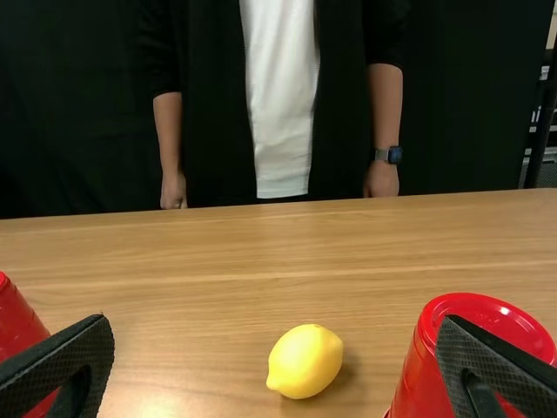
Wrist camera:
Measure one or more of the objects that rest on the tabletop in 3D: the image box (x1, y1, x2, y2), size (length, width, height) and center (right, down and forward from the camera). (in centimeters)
1. yellow lemon: [266, 324, 343, 399], [5.1, 4.5, 5.0], [2.2, 12.9, 26.9] cm

